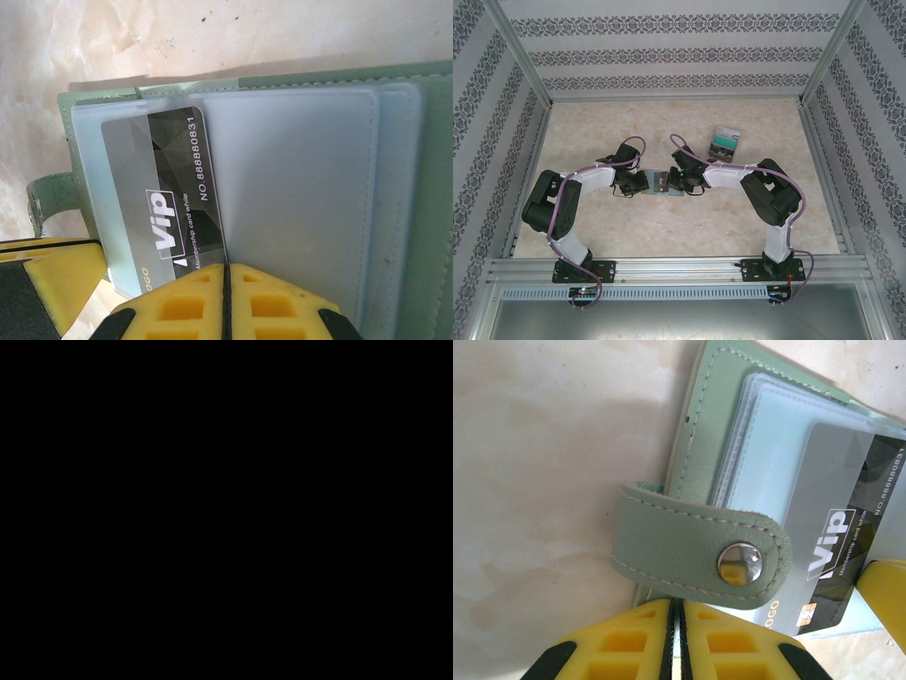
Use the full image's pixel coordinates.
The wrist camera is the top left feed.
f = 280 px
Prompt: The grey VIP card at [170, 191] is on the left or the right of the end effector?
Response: Left.

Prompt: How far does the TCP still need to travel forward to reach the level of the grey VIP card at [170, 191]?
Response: 1.8 centimetres.

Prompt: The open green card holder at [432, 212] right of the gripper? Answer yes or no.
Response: Yes.

